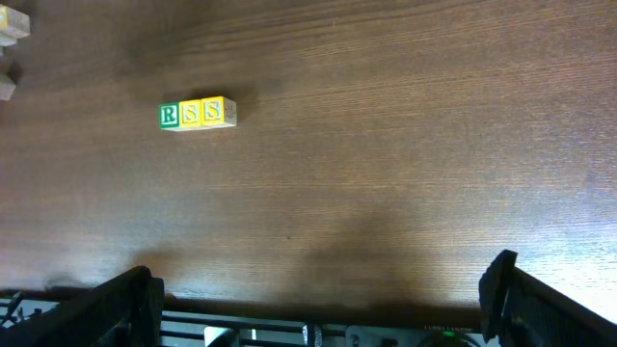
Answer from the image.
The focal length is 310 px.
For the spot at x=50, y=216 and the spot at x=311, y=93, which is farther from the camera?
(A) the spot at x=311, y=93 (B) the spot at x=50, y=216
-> B
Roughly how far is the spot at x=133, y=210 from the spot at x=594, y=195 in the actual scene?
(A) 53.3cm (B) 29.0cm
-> A
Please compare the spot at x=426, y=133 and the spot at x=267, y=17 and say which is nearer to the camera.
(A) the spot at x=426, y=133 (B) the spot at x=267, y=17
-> A
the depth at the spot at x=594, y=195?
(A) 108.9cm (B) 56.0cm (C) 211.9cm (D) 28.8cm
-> D
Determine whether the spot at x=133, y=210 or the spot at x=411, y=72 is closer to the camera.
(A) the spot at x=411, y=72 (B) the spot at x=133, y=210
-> A
